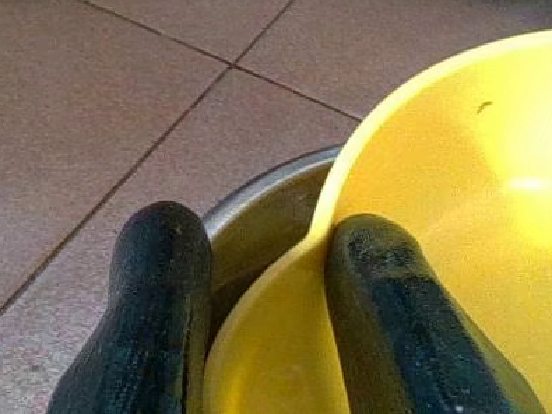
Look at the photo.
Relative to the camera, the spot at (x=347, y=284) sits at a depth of 3.5 in.
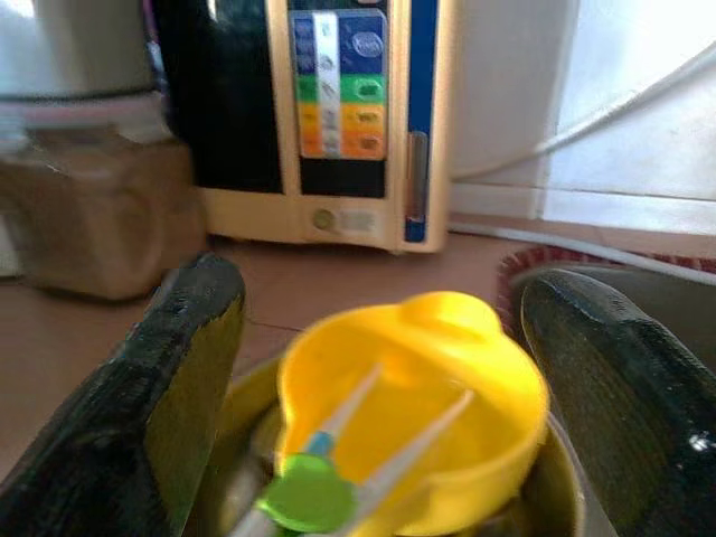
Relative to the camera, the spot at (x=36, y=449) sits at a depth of 2.1 in.
